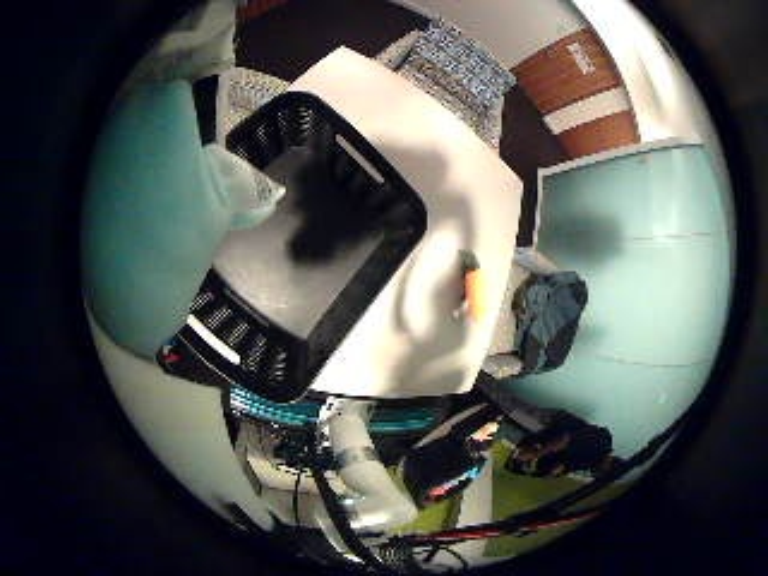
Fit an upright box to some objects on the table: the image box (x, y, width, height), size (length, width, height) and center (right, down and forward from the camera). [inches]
1. orange object: [461, 252, 24, 70], [6.7, 1.9, 2.4], [8.6, 0.1, 16.6] in

